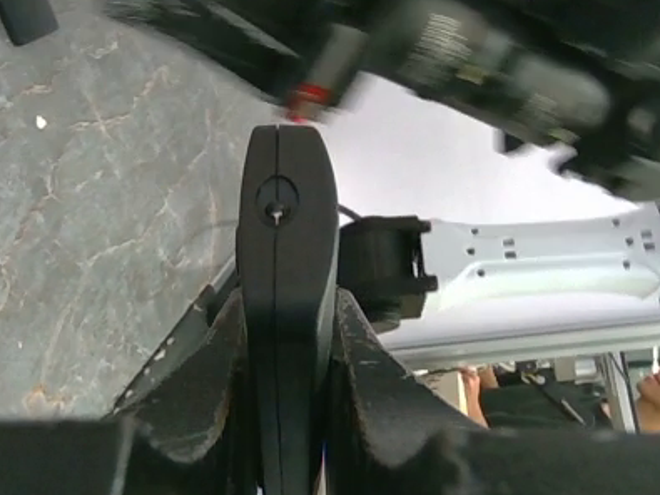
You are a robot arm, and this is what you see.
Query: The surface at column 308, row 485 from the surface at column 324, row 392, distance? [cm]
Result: about 2.0cm
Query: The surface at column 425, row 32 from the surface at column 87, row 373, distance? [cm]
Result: about 23.1cm
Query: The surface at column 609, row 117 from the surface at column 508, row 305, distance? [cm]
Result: about 59.4cm
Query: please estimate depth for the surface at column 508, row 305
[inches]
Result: about 34.0in
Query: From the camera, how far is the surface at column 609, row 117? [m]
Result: about 0.294m
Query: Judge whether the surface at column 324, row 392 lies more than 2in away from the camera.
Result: yes
